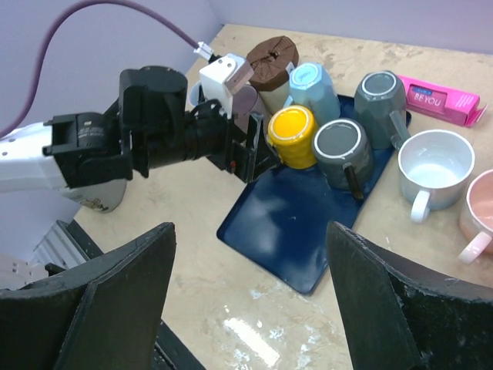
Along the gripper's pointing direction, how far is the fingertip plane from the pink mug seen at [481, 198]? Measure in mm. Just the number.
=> 166
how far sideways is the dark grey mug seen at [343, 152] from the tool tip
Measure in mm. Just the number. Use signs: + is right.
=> 135
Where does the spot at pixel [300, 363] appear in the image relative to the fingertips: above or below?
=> below
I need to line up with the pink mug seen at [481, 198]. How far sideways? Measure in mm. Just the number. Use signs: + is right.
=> 308
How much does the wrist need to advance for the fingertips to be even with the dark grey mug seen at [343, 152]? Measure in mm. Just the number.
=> 249
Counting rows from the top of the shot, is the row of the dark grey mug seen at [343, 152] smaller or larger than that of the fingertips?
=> smaller
